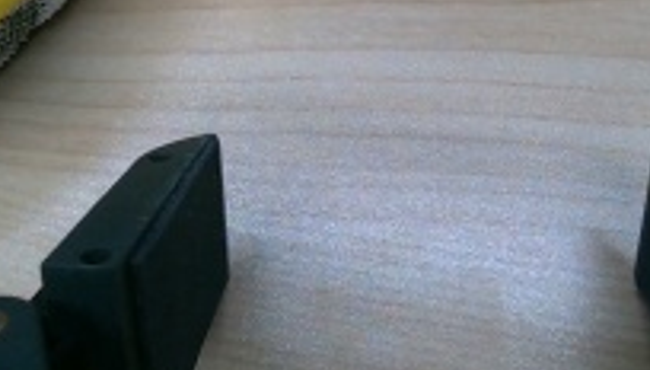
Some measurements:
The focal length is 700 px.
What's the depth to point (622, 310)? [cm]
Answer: Estimated at 10.4 cm.
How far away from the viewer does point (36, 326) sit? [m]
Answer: Somewhere near 0.061 m.
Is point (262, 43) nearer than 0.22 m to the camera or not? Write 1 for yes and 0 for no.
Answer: 1
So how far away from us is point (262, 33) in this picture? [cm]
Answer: It's roughly 13.1 cm from the lens.
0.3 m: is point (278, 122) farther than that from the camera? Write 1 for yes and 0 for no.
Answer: 0
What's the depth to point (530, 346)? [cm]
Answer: About 10.2 cm.
